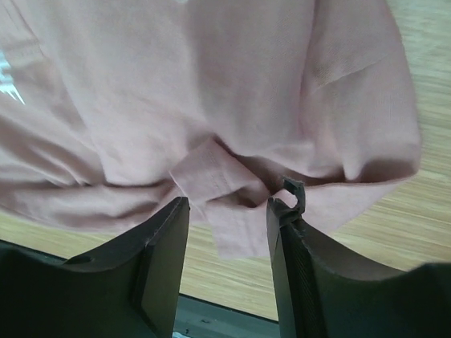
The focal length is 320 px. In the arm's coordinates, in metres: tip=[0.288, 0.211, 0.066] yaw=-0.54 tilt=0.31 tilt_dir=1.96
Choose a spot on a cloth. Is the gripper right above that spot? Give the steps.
Cloth: at (124, 99)
Going straight down, the gripper lands at: (245, 152)
Error right in the image: about -0.072 m
Error up in the image: about 0.023 m
Image right, in the arm's axes = (cos(yaw), sin(yaw)) = (cos(-0.54), sin(-0.54)) = (0.858, -0.514)
Image up, in the arm's axes = (-sin(yaw), cos(yaw)) = (0.514, 0.858)
Move = error right * image right + error up * image up = -0.072 * (0.858, -0.514) + 0.023 * (0.514, 0.858) = (-0.050, 0.057) m
Target = tip + move = (0.288, 0.211) + (-0.050, 0.057) = (0.238, 0.268) m
Distance to move = sqrt((-0.050)^2 + 0.057^2) = 0.076 m
Lined up (within 0.02 m)? 0.076 >= 0.02, so no
